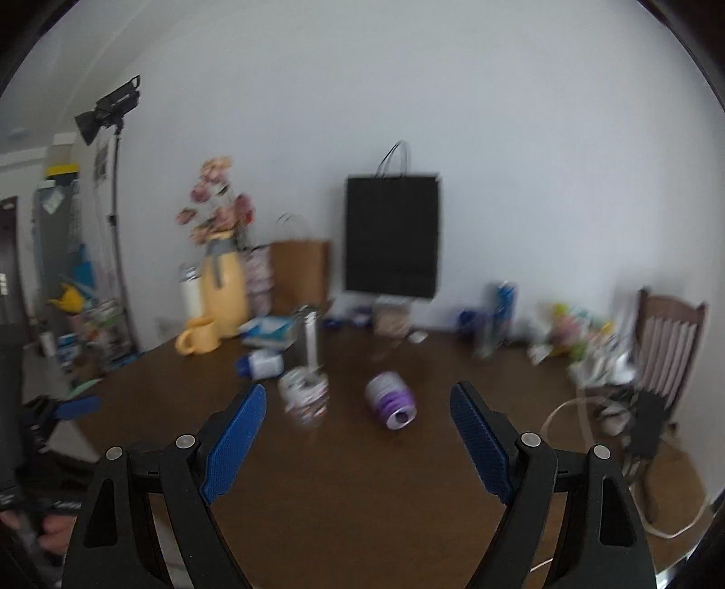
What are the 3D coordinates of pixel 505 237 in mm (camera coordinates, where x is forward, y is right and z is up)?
(704, 421, 198)

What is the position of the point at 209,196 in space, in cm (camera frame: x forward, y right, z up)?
(68.8, -44.1, 32.4)

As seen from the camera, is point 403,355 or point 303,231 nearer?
point 403,355

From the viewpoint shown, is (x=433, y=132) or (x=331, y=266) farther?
(x=331, y=266)

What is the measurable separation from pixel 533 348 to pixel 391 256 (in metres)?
0.488

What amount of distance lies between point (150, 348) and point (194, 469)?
1.884 meters

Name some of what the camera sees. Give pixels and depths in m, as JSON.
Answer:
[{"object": "purple bottle", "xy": [392, 399], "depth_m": 0.437}, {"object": "cup", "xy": [305, 397], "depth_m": 0.403}]

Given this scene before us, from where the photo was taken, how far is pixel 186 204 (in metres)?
0.990

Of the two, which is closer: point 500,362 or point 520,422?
point 520,422

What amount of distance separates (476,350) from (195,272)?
794mm

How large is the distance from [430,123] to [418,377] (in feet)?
2.284

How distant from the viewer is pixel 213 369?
1.957 feet

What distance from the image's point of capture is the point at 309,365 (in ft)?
1.924

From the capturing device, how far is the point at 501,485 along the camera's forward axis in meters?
0.059

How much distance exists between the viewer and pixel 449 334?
0.826 metres

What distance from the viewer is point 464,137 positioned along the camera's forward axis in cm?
64.9

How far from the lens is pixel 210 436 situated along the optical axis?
0.071 m

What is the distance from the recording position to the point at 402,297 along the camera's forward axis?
72.8 centimetres
